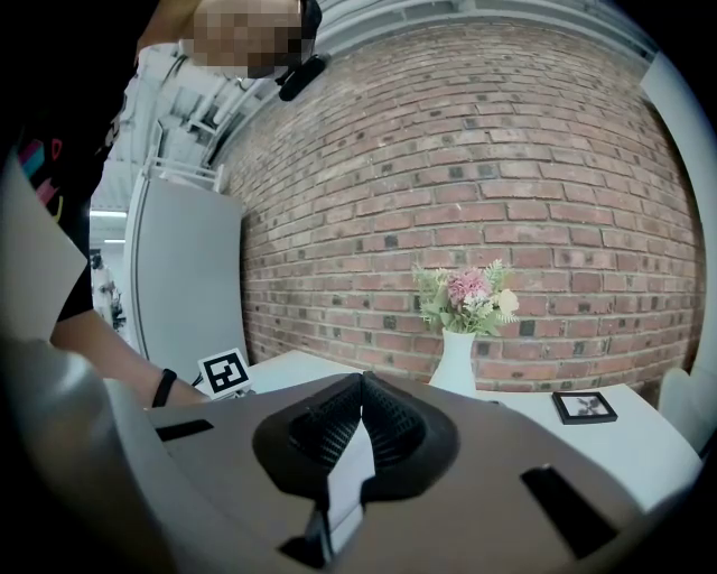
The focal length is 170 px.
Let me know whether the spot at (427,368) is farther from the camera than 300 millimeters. yes
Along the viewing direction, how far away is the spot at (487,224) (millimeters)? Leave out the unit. 360
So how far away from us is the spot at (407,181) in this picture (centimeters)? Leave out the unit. 44.9
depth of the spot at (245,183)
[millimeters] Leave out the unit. 923
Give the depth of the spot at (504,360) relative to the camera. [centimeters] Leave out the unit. 35.0
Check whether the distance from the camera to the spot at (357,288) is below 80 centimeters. yes
